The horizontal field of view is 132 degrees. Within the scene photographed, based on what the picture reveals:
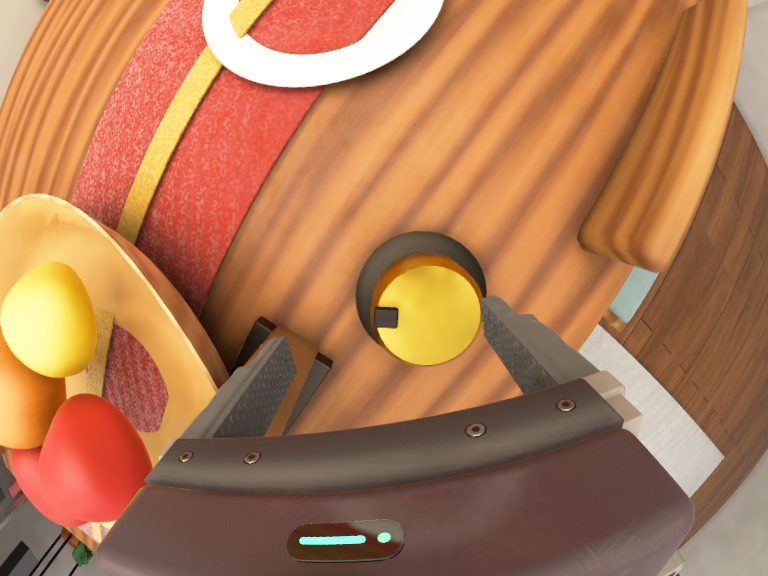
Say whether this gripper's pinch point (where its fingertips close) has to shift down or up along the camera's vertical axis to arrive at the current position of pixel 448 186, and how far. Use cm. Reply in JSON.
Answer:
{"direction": "up", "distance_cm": 12.4}

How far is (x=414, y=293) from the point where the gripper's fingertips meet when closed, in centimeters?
8.0

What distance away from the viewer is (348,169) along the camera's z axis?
0.299 meters

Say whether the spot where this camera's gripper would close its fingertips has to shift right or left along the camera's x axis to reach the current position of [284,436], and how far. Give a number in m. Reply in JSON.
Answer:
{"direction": "left", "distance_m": 0.025}

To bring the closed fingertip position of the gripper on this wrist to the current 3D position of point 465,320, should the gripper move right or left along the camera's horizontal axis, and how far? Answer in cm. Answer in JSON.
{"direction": "right", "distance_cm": 6.5}

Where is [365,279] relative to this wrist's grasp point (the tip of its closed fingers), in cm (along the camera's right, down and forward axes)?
(-1.8, -3.6, 12.5)

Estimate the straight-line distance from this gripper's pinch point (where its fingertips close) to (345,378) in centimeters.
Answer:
18.7

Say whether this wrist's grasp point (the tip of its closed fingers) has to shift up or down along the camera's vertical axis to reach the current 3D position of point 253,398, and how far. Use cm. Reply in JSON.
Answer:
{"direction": "down", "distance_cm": 1.9}

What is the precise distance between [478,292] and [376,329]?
8.7 centimetres

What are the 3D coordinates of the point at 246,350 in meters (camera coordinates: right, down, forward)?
(-0.145, 0.066, 0.326)

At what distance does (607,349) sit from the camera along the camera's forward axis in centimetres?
114.9

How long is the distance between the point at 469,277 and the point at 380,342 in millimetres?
90

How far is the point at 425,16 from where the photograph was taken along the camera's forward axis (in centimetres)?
24.3

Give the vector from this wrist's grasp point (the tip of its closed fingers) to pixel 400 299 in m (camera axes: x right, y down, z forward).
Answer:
(0.012, -0.019, 0.075)

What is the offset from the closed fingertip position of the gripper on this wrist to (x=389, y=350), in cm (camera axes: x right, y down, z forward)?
(0.4, 2.3, 8.6)

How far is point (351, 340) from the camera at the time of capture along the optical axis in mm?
340

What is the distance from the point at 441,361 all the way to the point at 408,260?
0.290 feet

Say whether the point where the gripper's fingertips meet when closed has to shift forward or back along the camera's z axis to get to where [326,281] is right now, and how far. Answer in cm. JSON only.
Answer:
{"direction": "forward", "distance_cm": 14.2}

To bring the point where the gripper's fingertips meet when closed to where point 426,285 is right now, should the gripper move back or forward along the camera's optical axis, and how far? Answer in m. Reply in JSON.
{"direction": "forward", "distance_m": 0.072}

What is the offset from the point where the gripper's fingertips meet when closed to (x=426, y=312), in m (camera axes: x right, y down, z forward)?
(0.033, -0.008, 0.077)
